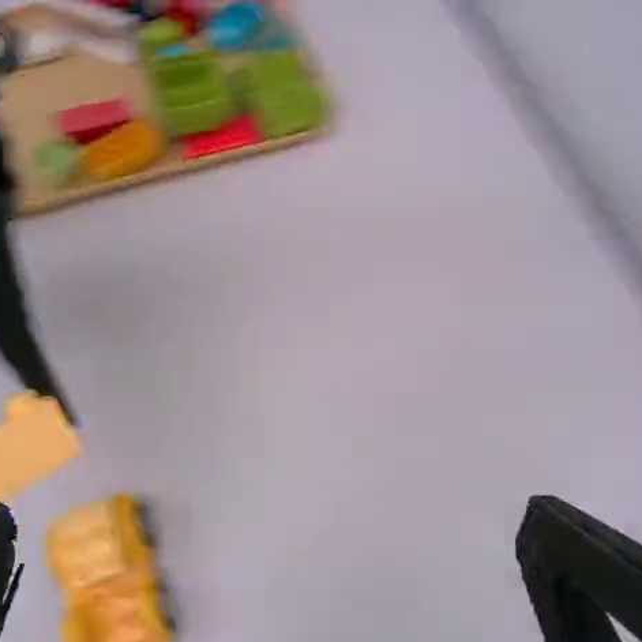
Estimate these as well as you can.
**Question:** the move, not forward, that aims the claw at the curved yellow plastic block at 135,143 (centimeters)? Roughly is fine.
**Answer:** 11 centimeters to the left and 2 centimeters up in the gripper frame.

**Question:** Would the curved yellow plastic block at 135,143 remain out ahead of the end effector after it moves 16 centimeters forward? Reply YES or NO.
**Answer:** YES

